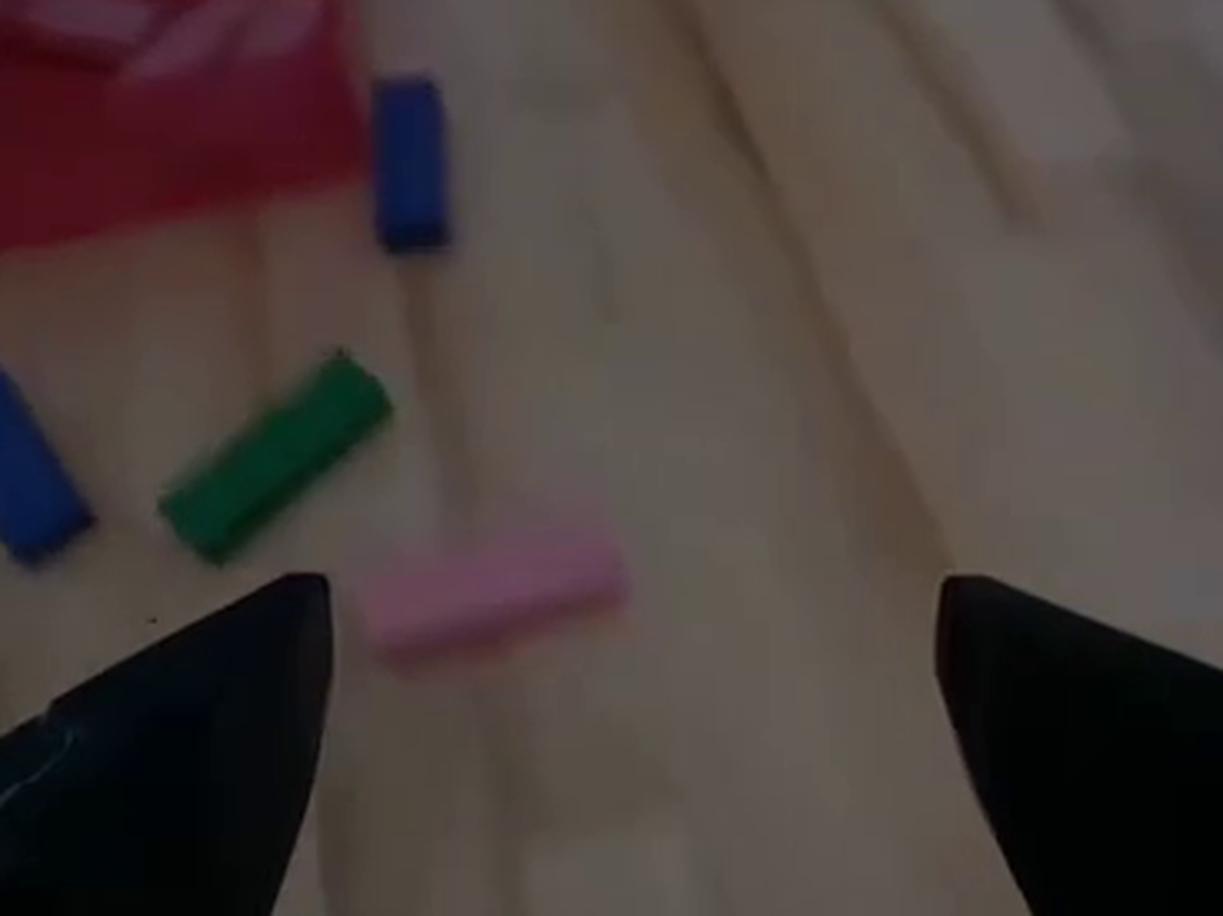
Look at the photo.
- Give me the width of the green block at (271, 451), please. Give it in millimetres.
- 27mm
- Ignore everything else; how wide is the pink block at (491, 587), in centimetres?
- 3.0cm
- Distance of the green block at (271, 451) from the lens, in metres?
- 0.326m
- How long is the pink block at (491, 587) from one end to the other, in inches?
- 2.9in
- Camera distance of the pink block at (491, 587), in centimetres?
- 30.0cm
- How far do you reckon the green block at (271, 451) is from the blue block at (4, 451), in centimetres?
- 8.5cm
